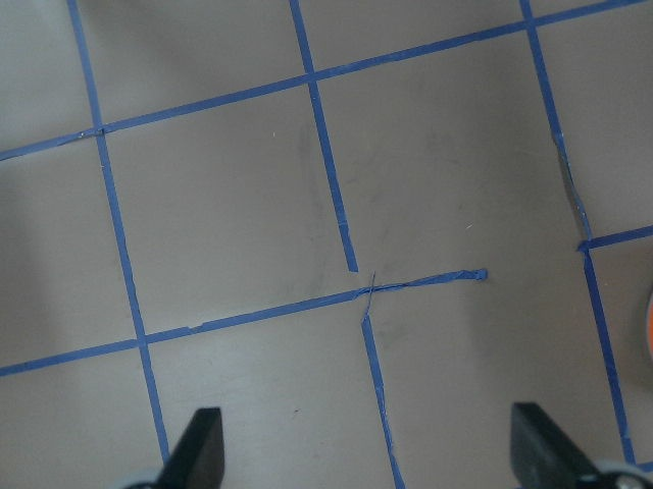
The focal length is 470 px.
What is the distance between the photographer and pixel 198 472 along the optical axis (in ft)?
0.390

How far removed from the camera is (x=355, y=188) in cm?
50.6

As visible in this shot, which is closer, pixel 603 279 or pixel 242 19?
pixel 603 279

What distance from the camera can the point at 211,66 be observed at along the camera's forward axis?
519 millimetres

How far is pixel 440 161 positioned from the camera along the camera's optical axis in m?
0.500

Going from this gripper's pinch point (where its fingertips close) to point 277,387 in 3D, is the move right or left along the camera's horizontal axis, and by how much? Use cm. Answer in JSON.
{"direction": "left", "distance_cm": 6.7}

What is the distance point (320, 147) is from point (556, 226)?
260 millimetres

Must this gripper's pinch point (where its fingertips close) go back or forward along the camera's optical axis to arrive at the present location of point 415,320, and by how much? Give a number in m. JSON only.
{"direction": "forward", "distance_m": 0.338}

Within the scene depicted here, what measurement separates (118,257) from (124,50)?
0.756 feet

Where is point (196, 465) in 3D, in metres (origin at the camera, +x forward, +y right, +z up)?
(0.118, -0.033, -0.055)

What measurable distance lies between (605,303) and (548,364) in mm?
86

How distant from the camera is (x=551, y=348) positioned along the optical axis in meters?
0.488

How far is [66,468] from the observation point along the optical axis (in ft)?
1.718

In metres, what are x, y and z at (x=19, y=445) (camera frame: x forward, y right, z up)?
(0.528, -0.345, -0.224)

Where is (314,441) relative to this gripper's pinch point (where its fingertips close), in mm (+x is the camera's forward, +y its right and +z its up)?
(344, -26, -151)

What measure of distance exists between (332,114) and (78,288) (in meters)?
0.340

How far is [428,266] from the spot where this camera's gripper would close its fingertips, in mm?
353

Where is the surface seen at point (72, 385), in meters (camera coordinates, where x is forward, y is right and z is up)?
(0.524, -0.283, -0.155)

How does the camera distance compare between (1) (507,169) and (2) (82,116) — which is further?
(2) (82,116)

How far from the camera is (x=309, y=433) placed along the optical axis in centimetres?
50.5

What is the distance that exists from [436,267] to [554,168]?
6.27 inches

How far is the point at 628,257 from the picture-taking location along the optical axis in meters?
0.484

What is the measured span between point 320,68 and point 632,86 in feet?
1.061

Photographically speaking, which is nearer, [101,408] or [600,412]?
[600,412]

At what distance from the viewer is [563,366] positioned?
487mm
